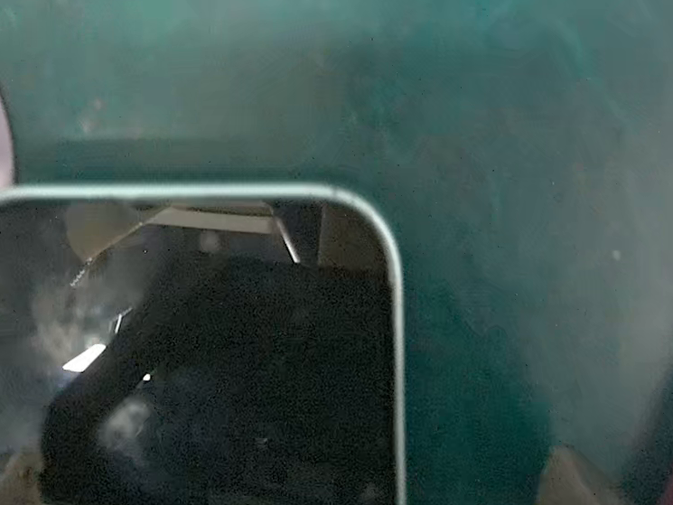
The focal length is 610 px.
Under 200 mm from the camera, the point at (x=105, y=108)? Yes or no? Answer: yes
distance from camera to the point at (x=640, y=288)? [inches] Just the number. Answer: 3.9
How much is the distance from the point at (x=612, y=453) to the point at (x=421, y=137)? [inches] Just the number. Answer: 2.2
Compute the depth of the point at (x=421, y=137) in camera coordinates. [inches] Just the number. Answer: 3.7
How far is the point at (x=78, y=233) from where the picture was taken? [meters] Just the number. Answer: 0.094
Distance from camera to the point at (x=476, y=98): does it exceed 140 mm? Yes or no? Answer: no
